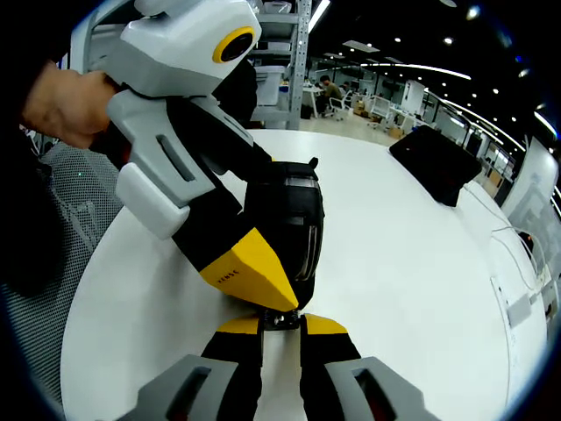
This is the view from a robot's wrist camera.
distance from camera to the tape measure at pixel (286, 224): 8.8 cm.
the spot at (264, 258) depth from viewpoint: 8.0 cm.
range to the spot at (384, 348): 10.8 cm.
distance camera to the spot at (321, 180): 27.5 cm.
